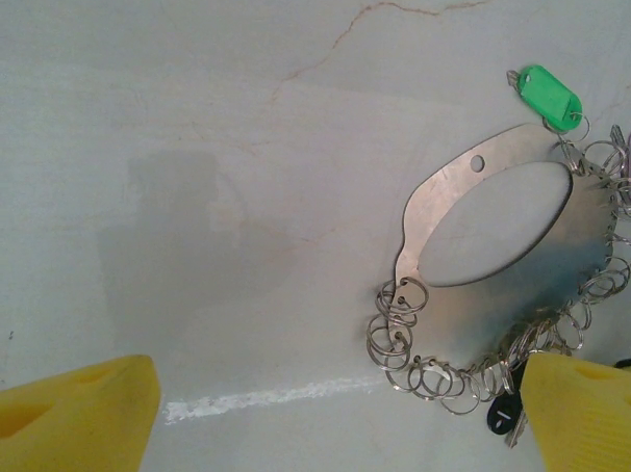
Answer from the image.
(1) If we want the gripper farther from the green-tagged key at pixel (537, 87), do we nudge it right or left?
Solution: left
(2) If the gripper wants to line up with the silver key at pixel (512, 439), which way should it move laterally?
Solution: right
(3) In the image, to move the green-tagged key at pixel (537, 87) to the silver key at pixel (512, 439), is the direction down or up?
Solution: down
